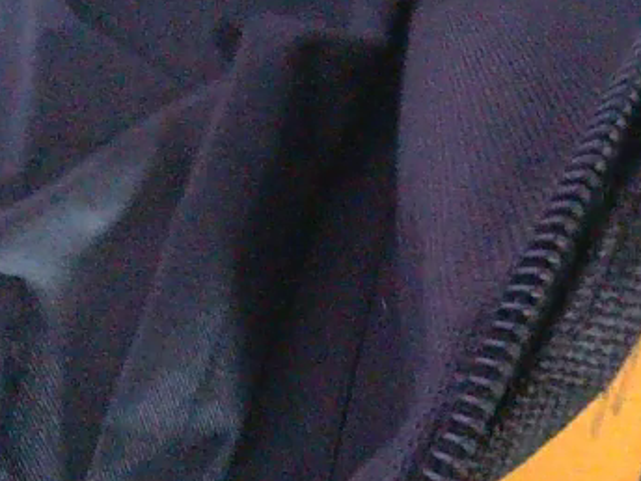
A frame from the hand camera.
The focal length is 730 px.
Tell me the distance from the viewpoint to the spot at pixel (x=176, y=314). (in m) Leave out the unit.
0.231
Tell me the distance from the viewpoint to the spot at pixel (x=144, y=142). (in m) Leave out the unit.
0.263
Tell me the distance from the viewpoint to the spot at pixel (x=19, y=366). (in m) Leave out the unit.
0.239
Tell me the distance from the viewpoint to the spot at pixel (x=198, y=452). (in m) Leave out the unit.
0.225
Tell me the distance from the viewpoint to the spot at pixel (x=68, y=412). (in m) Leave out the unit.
0.236
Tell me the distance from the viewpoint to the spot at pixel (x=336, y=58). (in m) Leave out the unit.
0.275
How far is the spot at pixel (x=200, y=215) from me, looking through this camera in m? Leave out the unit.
0.242
